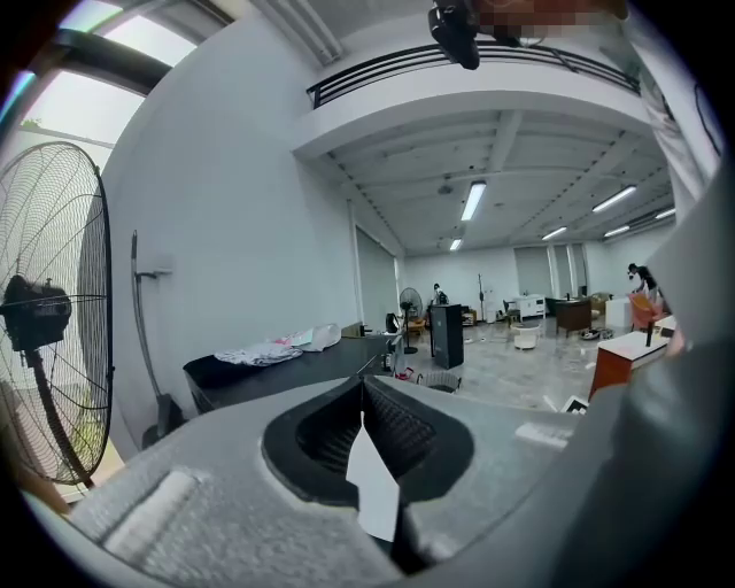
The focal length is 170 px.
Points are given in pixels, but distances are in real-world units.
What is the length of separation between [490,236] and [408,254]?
8.402 ft

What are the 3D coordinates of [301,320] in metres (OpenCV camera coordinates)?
(-0.476, 0.226, 1.285)

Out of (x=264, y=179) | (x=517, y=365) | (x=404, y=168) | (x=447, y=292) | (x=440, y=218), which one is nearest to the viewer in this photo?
(x=264, y=179)

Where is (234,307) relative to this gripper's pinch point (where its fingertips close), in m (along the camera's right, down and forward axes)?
(-0.697, 0.030, 0.697)

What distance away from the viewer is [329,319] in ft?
5.323

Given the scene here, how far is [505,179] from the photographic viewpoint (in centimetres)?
191.9

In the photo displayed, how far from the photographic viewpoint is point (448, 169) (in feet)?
6.156

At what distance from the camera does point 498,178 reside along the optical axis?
1932mm

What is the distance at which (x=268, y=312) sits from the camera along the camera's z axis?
100.8cm

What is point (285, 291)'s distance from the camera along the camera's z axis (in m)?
1.163

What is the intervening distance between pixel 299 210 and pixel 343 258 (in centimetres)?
80.5

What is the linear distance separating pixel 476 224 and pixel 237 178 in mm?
4532

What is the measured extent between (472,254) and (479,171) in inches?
132.79

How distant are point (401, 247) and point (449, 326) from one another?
10.072 feet

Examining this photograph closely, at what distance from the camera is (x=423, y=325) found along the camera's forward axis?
13.706 feet

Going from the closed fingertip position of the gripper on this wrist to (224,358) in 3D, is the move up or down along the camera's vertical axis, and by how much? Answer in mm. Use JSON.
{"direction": "down", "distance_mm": 164}

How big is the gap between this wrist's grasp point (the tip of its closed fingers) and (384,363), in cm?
48.7

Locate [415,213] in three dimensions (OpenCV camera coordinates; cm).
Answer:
(101.9, -154.6, 314.2)

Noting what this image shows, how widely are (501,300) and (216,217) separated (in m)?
6.410

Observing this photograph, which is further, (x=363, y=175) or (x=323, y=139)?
(x=363, y=175)

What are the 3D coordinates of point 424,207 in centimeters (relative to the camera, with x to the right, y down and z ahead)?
(112.9, -156.3, 291.2)

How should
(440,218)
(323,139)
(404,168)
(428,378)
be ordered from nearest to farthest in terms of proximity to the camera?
(323,139)
(428,378)
(404,168)
(440,218)

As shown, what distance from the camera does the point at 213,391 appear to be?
0.944ft

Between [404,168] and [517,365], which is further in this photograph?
[517,365]

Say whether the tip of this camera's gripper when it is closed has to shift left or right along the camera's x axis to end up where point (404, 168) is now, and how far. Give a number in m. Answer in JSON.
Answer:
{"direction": "right", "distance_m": 0.526}

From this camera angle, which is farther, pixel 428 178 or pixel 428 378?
pixel 428 178

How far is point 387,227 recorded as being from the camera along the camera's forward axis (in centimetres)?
376.8
